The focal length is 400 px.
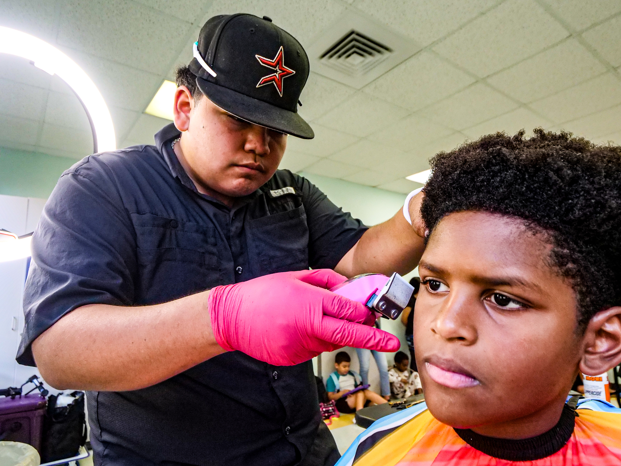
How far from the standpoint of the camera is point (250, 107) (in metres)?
1.04

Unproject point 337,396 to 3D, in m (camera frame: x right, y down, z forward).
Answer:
(0.37, 2.16, 5.21)

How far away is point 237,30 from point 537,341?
1.01 m

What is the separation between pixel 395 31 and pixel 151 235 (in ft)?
7.82

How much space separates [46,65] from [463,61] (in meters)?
2.70

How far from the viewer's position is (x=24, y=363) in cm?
85

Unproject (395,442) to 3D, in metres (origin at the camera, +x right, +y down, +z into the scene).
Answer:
(0.22, 0.53, 1.00)

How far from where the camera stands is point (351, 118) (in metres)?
4.05

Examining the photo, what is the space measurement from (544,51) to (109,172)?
3.15m

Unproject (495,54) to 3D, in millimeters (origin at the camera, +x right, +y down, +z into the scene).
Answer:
(1371, -1316, 2978)

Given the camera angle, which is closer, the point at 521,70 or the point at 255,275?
the point at 255,275

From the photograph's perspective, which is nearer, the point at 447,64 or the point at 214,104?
the point at 214,104

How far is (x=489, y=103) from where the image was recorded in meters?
3.73

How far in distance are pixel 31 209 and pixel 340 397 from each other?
13.4 ft

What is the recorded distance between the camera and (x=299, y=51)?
117cm

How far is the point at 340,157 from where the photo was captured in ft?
17.2

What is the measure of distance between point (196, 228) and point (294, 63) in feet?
1.74

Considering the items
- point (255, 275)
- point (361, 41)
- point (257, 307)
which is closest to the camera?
point (257, 307)

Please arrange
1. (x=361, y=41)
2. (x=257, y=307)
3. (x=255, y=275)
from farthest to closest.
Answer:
(x=361, y=41), (x=255, y=275), (x=257, y=307)

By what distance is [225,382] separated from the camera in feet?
3.31

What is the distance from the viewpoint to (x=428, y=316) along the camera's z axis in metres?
0.79

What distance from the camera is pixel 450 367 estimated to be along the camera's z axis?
2.32ft

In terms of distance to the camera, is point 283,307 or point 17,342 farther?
point 17,342
